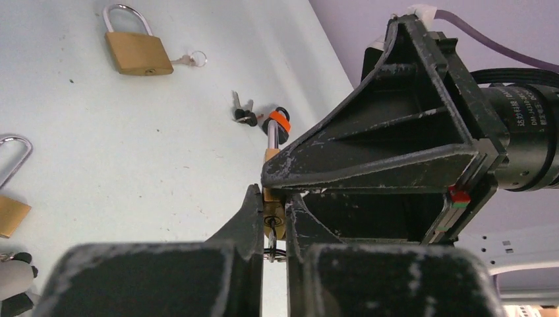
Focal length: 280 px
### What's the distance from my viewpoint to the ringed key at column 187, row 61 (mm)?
Roughly 405 mm

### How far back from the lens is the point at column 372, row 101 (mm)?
Roughly 141 mm

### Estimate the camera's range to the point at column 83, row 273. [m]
Roughly 0.032 m

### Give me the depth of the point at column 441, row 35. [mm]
Roughly 154 mm

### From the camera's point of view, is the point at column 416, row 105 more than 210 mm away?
No

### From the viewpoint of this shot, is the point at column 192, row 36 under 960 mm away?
Yes

